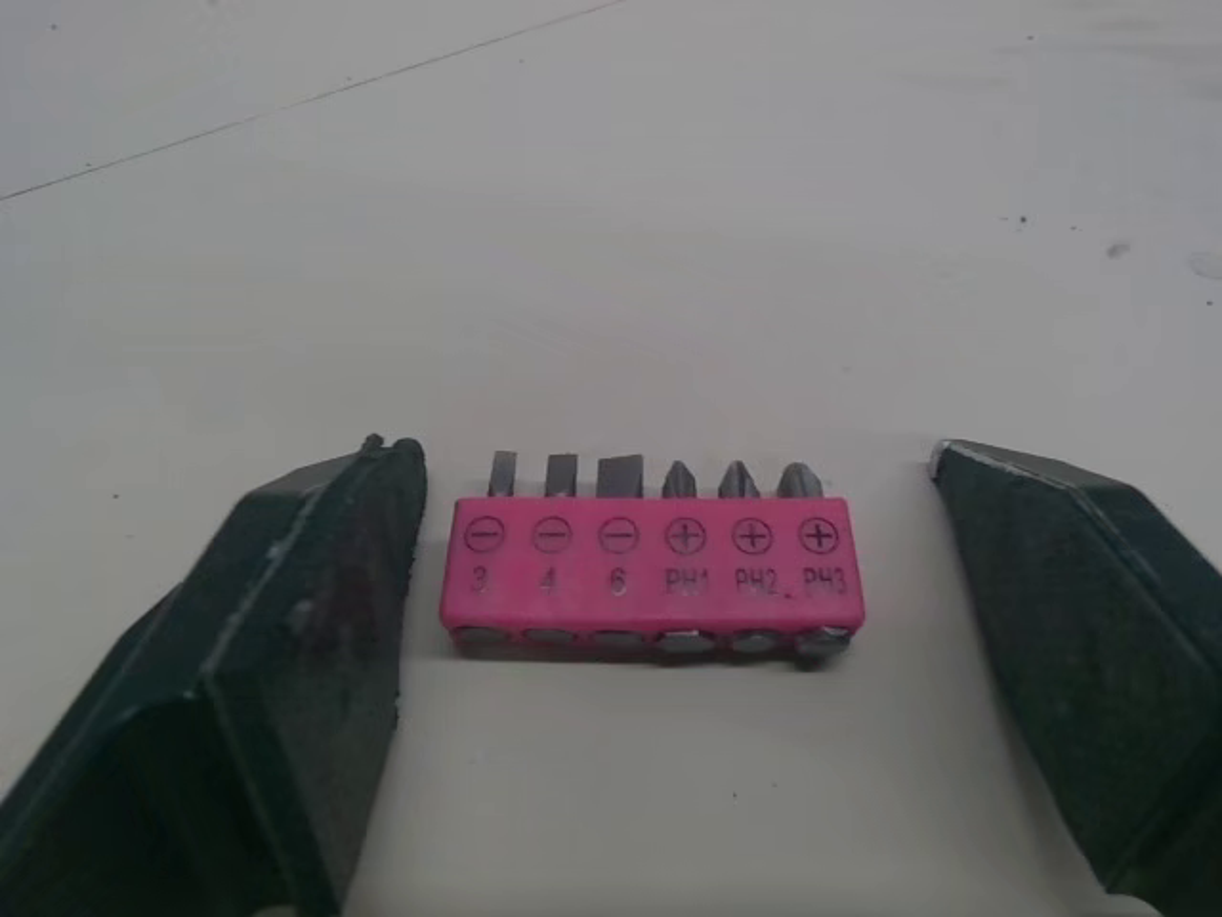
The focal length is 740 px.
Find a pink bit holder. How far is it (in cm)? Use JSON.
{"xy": [648, 577], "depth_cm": 8.6}
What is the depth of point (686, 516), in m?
0.090
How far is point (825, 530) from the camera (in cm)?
8.9
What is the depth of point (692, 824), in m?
0.080
